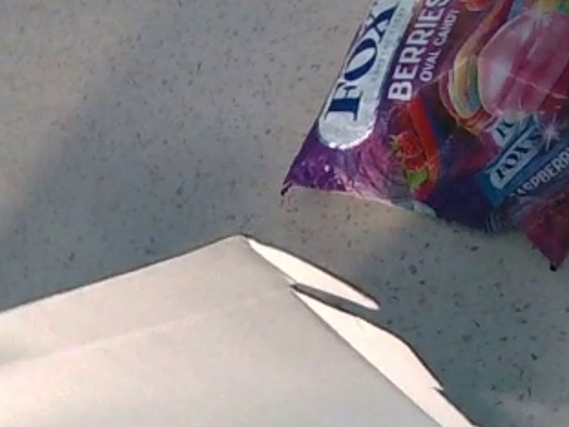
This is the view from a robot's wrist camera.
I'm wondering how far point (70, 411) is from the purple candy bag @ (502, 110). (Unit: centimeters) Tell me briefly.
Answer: The Euclidean distance from the purple candy bag @ (502, 110) to point (70, 411) measures 19.7 centimetres.
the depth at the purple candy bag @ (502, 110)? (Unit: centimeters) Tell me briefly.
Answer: The z-distance from the camera to the purple candy bag @ (502, 110) is 28.6 centimetres.
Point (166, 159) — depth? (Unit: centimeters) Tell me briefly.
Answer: The distance between the lens and point (166, 159) is 42.7 centimetres.
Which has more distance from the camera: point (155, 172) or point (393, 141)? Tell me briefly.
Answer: Depth comparison of point (393, 141) and point (155, 172): the farther is point (155, 172).
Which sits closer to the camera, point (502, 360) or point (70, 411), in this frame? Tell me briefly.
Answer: Of point (502, 360) and point (70, 411), the shallower in depth is point (70, 411).
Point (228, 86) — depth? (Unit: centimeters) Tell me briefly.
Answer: From the viewpoint of this photo, point (228, 86) is 42.4 centimetres away.
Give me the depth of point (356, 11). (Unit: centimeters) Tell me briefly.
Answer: From where the picture was taken, point (356, 11) is about 39.4 centimetres away.
